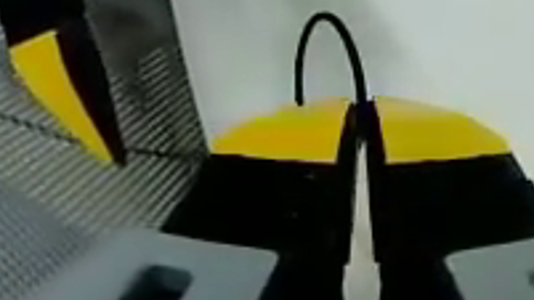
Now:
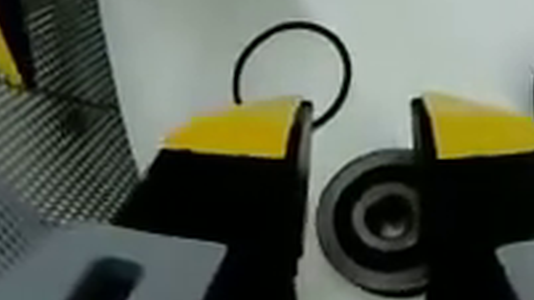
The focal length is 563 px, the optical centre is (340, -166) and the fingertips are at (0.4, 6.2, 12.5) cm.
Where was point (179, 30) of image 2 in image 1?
[271, 73]
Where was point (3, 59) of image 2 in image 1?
[85, 137]
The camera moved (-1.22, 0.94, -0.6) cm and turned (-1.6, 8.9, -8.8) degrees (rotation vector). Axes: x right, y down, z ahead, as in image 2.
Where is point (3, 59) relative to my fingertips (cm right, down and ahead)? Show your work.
Match in image 1: (85, 137)
Lens distortion: large, but it mostly cancels out here
With the camera's turn undone = (85, 137) rotated by (1.6, -8.9, 8.8) degrees = (-72, 92)
Parallax in x = -72 - 3 = -75 px
Pixels from centre = -72 - 340 = -412 px
Depth = (focal length * move right - pixels from centre * move ahead) / parallax = (563 * (-1.22) - (-412) * (-0.6)) / (-75) = (-686.86 - 247.2) / (-75) = -934.06 / (-75) = 12.5 cm
Right of the camera: about -9.2 cm
Down from the camera: about 6.2 cm
Offset = (right, down, depth) - fingertips = (-9.2, 6.2, 12.5) - (0.4, 6.2, 12.5) = (-9.6, 0.0, 0.0) cm
If I closed now, would that point be between the fingertips? no
